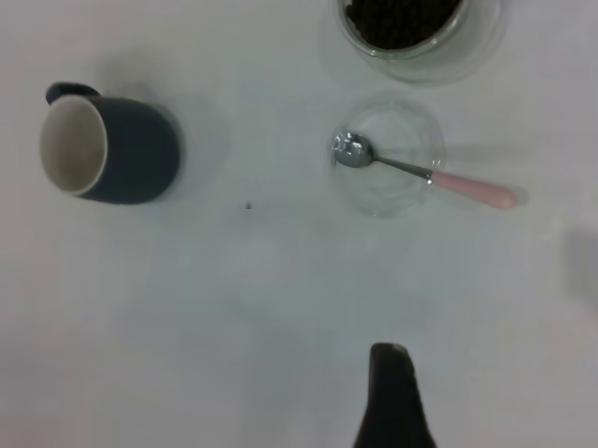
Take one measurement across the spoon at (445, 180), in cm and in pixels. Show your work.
Physical span ≈ 14.4 cm
Edges: (333, 143), (515, 204)
Span in the image = √((515 - 333)² + (204 - 143)²) = 192 px
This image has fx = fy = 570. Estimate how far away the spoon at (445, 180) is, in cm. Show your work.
Depth = focal length · physical span / span in the image = 570 · 14.4 / 192 = 42.8 cm
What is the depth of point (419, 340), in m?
0.420
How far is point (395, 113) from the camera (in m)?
0.424
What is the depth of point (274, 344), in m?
0.479
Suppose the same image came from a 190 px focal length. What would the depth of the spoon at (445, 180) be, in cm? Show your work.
Depth = focal length · physical span / span in the image = 190 · 14.4 / 192 = 14.2 cm
